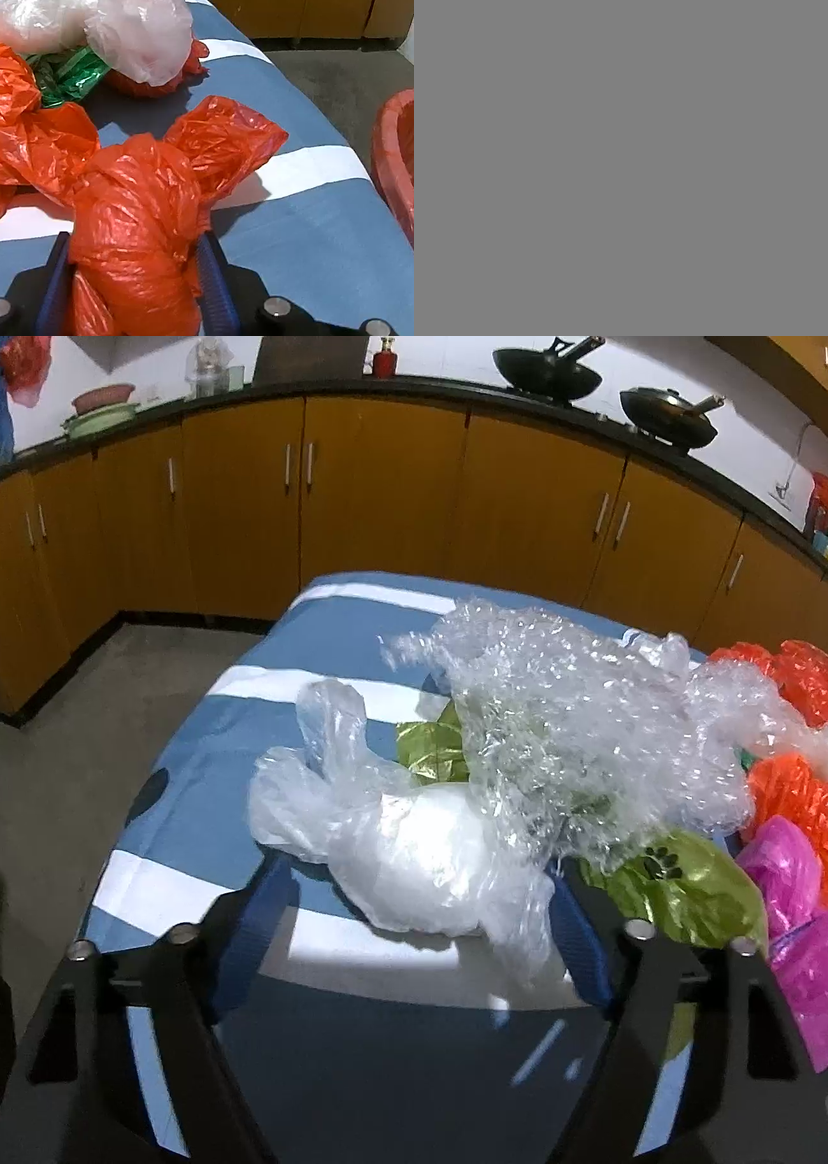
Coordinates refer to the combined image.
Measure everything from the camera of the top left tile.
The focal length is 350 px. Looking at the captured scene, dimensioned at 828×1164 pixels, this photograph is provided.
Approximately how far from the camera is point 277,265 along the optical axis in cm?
15.4

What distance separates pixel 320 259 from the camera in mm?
158

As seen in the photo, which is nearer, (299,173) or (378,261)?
(378,261)

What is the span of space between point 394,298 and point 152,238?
0.13m

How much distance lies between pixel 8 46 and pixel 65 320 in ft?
0.47

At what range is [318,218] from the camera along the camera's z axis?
175 millimetres

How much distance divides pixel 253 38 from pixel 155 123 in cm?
118.6

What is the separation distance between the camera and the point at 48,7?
0.15 m

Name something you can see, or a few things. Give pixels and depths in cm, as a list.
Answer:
- knotted orange plastic bag (140,258): 9.2 cm
- striped table (311,229): 17.0 cm

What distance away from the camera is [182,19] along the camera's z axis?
0.469 ft

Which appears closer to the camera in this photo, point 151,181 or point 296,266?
point 151,181

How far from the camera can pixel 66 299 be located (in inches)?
3.54

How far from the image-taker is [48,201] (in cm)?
16.2

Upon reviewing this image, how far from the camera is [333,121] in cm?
108.5

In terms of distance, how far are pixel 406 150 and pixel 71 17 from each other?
322mm

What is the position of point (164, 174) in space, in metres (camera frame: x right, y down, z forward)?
(-0.013, 0.002, 0.106)

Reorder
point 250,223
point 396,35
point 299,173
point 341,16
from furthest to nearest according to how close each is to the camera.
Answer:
point 396,35 → point 341,16 → point 299,173 → point 250,223

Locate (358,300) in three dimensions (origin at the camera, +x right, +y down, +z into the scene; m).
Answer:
(0.073, 0.061, 0.144)
